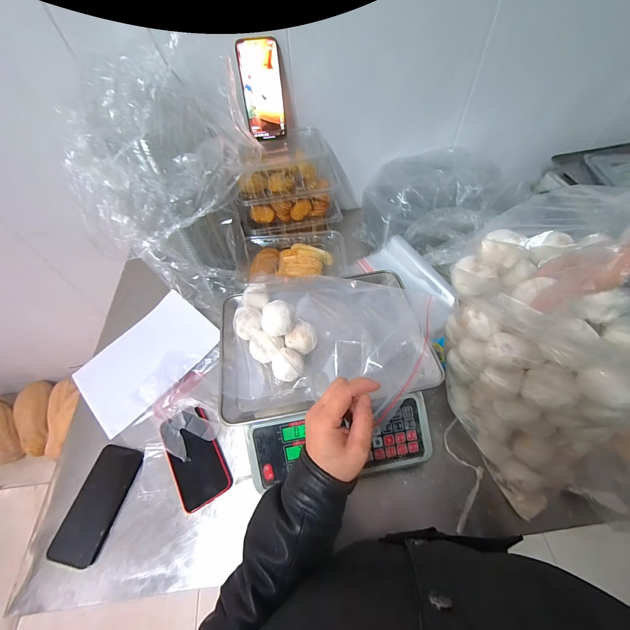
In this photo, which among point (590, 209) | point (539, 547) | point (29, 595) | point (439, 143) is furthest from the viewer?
point (539, 547)

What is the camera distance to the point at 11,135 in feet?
2.50

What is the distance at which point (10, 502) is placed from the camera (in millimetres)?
1181

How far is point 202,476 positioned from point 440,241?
0.69m

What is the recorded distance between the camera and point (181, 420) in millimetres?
529

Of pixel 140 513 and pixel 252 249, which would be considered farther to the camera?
pixel 252 249

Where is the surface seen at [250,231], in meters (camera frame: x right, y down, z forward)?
(-0.159, -0.207, 0.735)

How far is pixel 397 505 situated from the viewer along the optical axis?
18.09 inches

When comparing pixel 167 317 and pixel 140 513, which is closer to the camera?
pixel 140 513

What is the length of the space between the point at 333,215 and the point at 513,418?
566mm

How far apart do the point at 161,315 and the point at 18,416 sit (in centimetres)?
112.0

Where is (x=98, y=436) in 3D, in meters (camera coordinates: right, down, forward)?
(-0.386, 0.215, 0.526)

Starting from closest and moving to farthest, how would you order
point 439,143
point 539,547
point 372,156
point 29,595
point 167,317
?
point 29,595 < point 167,317 < point 439,143 < point 372,156 < point 539,547

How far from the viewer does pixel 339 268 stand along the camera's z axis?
2.122ft

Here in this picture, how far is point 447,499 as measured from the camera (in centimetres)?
46.0

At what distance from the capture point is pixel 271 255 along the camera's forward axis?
697 millimetres

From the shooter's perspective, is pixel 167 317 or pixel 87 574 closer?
pixel 87 574

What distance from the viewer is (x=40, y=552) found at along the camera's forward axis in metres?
0.44

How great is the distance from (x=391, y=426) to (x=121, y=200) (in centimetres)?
56.4

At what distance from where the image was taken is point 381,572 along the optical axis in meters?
0.25

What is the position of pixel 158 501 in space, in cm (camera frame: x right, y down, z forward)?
(-24.9, 29.6, 47.0)

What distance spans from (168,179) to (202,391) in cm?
38.1

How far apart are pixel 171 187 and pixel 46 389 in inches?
51.25
